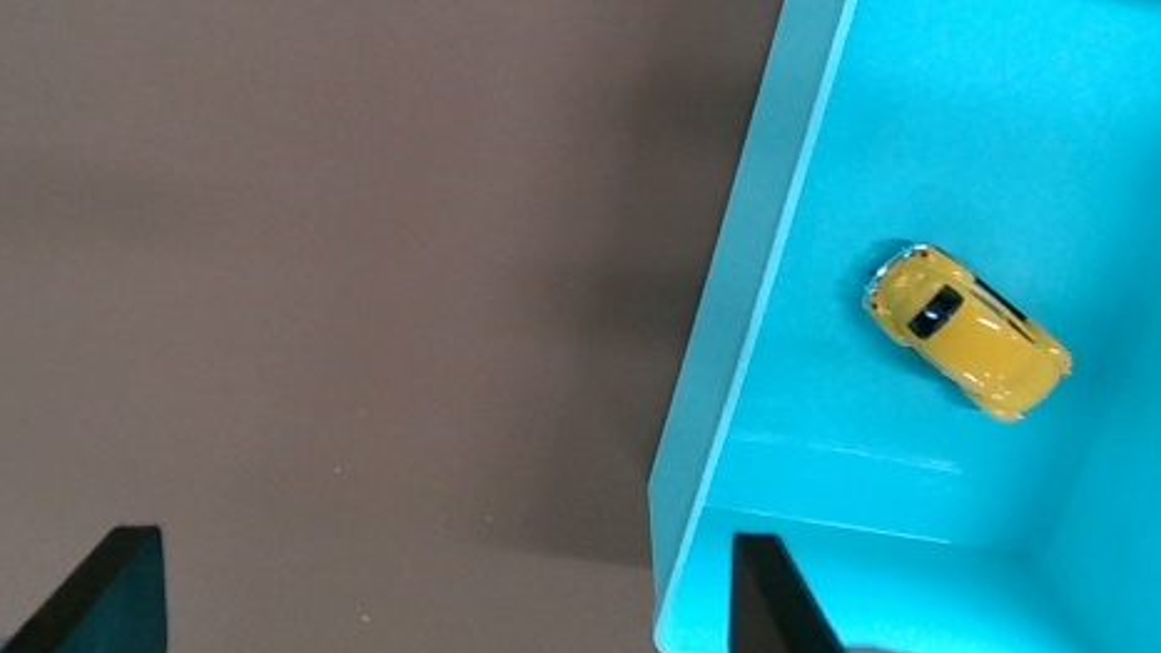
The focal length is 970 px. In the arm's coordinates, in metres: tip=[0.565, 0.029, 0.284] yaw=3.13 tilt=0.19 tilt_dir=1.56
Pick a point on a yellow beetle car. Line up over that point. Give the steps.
Yellow beetle car: at (938, 310)
Where the gripper would land: (487, 144)
Gap right in the picture ≈ 0.201 m
Gap up in the picture ≈ -0.072 m
Picture right, in the arm's axes = (cos(yaw), sin(yaw)) = (cos(3.13), sin(3.13)) = (-1.000, 0.012)
Picture up, in the arm's axes = (-sin(yaw), cos(yaw)) = (-0.012, -1.000)
Move = gap right × picture right + gap up × picture up = 0.201 × (-1.000, 0.012) + (-0.072) × (-0.012, -1.000) = (-0.200, 0.074) m
Goal = tip + move = (0.565, 0.029) + (-0.200, 0.074) = (0.365, 0.103) m
Length of the move = √((-0.200)² + 0.074²) = 0.213 m
Lined up already (within 0.02 m)? 0.213 ≥ 0.02, so no
